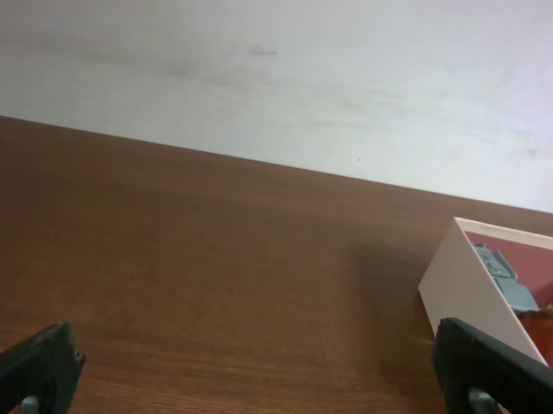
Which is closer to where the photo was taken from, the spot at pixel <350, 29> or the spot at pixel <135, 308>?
spot at pixel <135, 308>
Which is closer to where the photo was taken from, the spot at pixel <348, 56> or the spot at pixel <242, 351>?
spot at pixel <242, 351>
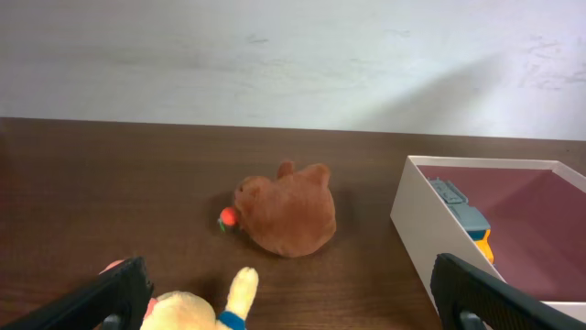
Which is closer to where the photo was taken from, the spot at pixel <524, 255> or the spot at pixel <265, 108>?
spot at pixel <524, 255>
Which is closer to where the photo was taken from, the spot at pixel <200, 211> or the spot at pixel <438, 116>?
spot at pixel <200, 211>
